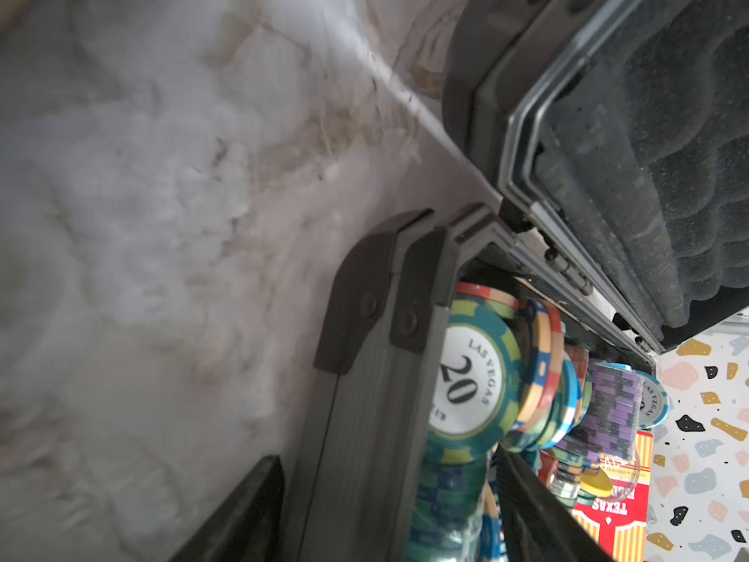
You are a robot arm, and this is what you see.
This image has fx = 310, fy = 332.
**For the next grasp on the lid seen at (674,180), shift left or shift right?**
Right.

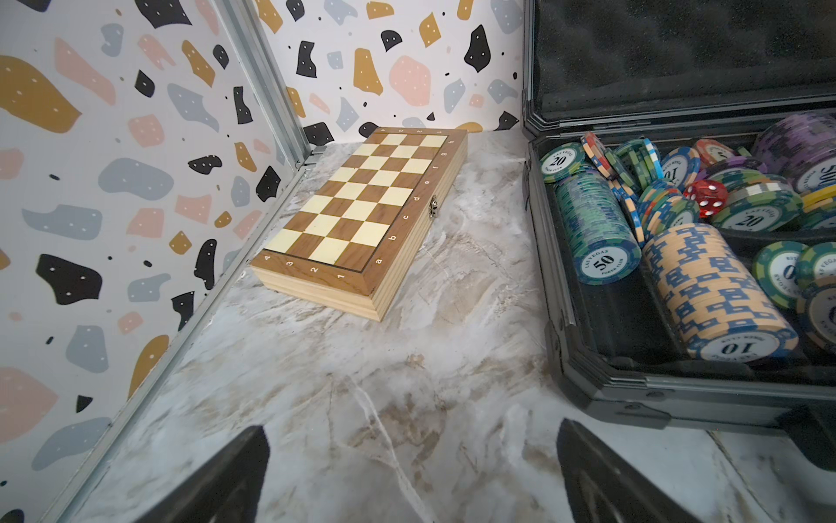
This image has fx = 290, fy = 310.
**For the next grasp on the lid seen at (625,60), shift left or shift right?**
Right.

